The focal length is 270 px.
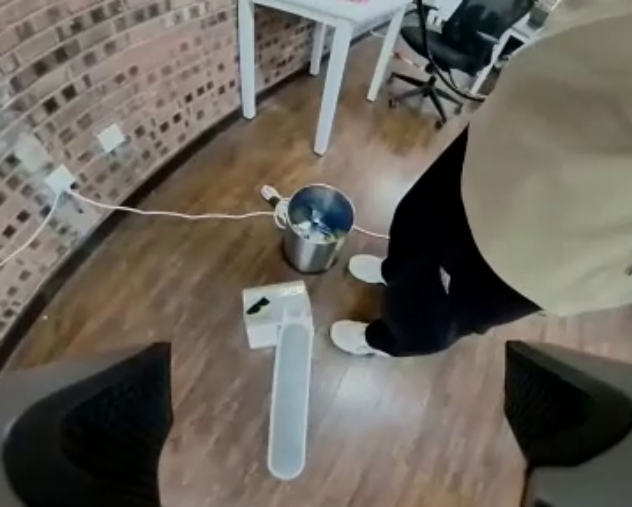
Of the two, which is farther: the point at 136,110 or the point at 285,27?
the point at 285,27

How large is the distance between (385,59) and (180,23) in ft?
4.128

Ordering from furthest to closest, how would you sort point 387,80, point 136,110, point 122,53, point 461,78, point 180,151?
1. point 461,78
2. point 387,80
3. point 180,151
4. point 136,110
5. point 122,53

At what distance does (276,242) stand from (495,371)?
1.133 meters

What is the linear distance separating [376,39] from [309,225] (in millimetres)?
2515

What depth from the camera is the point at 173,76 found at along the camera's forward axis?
0.907 m

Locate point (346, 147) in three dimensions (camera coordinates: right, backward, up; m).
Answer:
(0.174, -1.460, 0.614)

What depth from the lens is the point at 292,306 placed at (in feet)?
3.352

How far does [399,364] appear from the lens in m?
1.000

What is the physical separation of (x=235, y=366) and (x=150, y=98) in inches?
42.36

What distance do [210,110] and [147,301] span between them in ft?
3.123

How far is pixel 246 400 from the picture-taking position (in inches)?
34.84

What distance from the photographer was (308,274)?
111.6cm

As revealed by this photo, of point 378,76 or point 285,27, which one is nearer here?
point 285,27

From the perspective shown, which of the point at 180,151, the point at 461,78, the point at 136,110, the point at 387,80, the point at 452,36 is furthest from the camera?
the point at 461,78

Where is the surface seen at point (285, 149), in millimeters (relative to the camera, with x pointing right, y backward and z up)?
(-176, -1395, 569)

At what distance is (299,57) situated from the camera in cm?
155.6

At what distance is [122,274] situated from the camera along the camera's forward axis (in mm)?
1001

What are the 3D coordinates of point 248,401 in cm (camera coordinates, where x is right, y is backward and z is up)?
(-24.0, -88.3, -51.9)

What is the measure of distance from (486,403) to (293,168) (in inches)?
56.34

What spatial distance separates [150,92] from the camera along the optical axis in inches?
34.08

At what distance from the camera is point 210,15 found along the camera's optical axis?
832mm

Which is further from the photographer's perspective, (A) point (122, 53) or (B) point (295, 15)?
(B) point (295, 15)
